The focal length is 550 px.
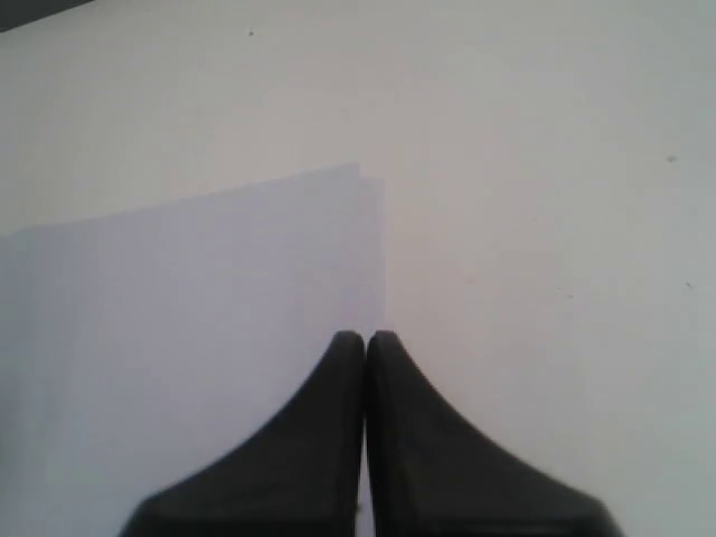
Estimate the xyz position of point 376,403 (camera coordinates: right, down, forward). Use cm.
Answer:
(0.3, 2.6, 9.2)

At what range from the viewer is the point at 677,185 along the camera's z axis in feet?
0.870

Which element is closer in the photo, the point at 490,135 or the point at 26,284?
the point at 490,135

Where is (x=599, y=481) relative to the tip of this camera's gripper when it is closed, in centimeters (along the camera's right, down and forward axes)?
(10.2, 6.7, 11.8)

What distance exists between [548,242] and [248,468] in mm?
241

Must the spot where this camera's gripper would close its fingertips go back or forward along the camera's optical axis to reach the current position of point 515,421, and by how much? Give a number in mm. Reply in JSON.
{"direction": "forward", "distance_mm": 137}

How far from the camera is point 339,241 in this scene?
0.321m

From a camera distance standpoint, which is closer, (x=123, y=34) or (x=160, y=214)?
(x=160, y=214)

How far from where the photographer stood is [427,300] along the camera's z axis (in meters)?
0.291

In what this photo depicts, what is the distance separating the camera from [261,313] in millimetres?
324

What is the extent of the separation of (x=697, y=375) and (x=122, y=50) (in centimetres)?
44.8

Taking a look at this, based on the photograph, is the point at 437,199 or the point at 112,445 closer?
the point at 437,199

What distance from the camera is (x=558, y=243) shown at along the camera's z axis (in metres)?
0.276

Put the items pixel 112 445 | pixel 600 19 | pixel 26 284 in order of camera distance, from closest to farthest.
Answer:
pixel 600 19 → pixel 112 445 → pixel 26 284

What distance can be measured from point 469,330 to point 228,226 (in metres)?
0.167

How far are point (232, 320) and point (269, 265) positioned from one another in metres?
0.039

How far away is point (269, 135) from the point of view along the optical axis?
1.197ft

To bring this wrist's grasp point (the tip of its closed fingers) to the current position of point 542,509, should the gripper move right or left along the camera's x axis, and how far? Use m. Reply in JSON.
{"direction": "right", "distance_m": 0.016}

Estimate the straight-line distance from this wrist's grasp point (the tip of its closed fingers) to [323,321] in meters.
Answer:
0.189

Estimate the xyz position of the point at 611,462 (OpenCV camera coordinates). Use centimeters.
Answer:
(10.9, 9.3, 23.9)

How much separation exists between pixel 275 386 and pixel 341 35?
0.757ft

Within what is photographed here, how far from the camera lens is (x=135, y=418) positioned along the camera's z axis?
332mm

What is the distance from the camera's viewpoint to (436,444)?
72 mm

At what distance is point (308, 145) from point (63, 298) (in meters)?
0.202

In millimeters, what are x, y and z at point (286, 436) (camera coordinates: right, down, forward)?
(-9, 25, 74)

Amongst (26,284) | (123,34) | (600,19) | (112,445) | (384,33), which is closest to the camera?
(600,19)

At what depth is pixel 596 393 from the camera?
0.818 feet
